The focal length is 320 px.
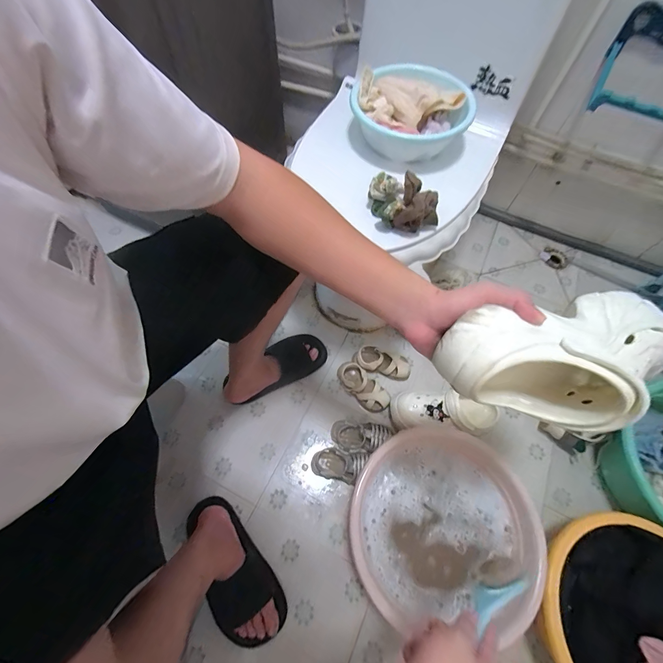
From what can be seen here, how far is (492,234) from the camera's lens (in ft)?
3.77

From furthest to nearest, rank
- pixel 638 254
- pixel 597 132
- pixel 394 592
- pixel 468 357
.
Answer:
pixel 638 254
pixel 597 132
pixel 394 592
pixel 468 357

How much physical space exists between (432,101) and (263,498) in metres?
0.89

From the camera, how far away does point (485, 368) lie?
294mm

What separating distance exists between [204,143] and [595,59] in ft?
3.27

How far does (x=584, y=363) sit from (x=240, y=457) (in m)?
0.70

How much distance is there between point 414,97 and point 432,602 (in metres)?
0.94

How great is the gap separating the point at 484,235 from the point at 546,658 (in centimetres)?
112.3

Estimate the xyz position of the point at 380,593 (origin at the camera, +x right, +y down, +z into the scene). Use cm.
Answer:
(8.6, 45.7, 55.1)

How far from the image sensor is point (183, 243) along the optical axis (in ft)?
1.50

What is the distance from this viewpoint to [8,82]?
0.18m

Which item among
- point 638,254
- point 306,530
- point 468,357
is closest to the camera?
point 468,357

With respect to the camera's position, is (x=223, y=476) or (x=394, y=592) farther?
(x=223, y=476)

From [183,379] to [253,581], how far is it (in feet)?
1.61

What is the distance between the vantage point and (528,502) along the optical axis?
607mm

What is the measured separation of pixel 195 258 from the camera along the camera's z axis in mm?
470

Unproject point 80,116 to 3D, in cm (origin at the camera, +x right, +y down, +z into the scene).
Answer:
(-16.7, -14.3, 21.0)

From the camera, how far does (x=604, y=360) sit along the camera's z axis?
0.28 meters

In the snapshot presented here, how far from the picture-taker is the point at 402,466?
0.68 meters

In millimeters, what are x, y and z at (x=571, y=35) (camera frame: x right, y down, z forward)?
(560, -690, 737)

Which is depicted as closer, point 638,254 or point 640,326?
point 640,326

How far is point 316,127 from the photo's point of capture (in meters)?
0.81

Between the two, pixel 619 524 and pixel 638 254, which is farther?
pixel 638 254
